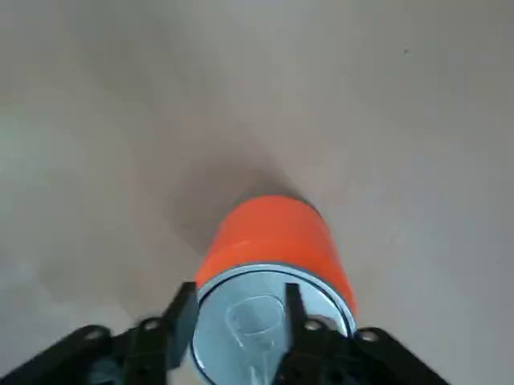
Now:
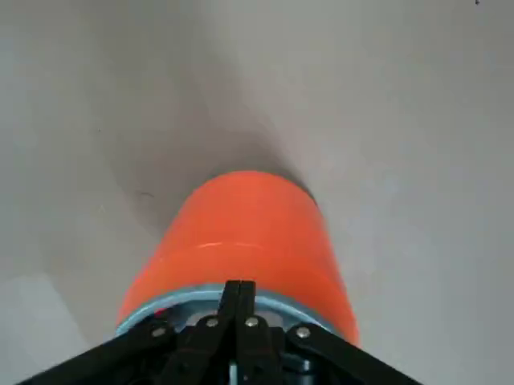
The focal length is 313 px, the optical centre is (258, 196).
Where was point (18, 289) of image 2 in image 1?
[94, 313]
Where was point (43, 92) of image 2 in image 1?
[107, 158]
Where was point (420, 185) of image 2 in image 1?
[402, 189]
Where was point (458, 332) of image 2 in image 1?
[463, 311]
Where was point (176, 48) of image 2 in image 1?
[200, 113]
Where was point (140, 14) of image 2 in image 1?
[173, 94]
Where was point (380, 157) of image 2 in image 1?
[365, 171]
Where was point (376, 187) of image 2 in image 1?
[367, 195]
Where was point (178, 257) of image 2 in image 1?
[223, 255]
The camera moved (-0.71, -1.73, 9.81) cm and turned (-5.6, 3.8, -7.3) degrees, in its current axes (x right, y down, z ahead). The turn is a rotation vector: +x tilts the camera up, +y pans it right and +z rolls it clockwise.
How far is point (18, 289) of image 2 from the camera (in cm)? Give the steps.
Same point in image 1: (94, 313)
Lens distortion: small
Without the rotation = (94, 313) rotated by (5.6, -3.8, 7.3) degrees = (60, 260)
Parallax in x = 60 - 18 = 42 px
Pixels from centre = 60 - 258 = -198 px
Depth = (focal length · move right - pixels from centre · move ahead) / parallax = (313 · (-0.71) - (-198) · 9.81) / 42 = (-222.23 - (-1942.38)) / 42 = 1720.15 / 42 = 41.0 cm
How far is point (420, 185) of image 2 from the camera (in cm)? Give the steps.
Same point in image 1: (402, 189)
Lens distortion: small
Without the rotation = (402, 189) rotated by (5.6, -3.8, 7.3) degrees = (380, 176)
Parallax in x = 380 - 420 = -40 px
Pixels from centre = 380 - 258 = 122 px
Depth = (focal length · move right - pixels from centre · move ahead) / parallax = (313 · (-0.71) - 122 · 9.81) / (-40) = (-222.23 - 1196.82) / (-40) = -1419.05 / (-40) = 35.5 cm
